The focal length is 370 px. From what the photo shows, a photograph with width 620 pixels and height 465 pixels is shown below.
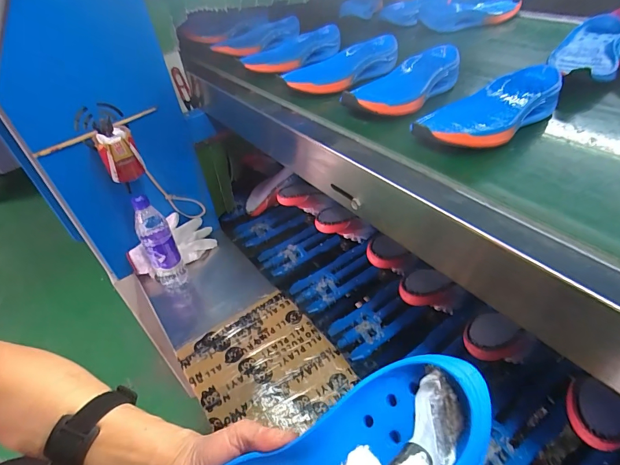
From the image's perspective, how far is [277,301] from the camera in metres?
0.758

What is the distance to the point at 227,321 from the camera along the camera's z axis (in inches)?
29.19

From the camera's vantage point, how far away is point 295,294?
32.12 inches

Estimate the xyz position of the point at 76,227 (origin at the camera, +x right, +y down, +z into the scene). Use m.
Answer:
(-0.506, -0.012, 0.787)

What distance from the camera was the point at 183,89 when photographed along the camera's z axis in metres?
0.776

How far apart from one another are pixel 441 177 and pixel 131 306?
0.806 m

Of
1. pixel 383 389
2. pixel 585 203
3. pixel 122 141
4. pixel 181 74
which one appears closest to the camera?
pixel 383 389

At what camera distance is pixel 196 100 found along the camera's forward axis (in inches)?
31.80

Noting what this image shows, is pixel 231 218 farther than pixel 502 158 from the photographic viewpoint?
Yes

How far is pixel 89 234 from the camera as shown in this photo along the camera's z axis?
2.633ft

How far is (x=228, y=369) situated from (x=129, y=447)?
37.9 cm

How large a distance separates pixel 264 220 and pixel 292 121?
499 millimetres

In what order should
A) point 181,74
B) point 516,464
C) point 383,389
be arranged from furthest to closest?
point 181,74 → point 516,464 → point 383,389

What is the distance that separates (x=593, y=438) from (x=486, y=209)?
0.368 meters

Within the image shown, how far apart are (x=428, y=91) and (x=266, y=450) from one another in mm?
503

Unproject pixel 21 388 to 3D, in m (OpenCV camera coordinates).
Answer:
(-0.245, 0.132, 0.306)

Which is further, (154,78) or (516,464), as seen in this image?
(154,78)

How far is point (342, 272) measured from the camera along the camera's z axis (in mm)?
848

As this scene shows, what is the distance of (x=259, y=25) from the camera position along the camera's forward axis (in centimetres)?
85.0

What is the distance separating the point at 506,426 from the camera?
572 millimetres

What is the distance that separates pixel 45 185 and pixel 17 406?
549mm

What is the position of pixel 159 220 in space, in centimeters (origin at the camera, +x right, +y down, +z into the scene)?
(-30.7, -2.5, 74.4)

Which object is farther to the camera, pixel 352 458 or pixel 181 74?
pixel 181 74
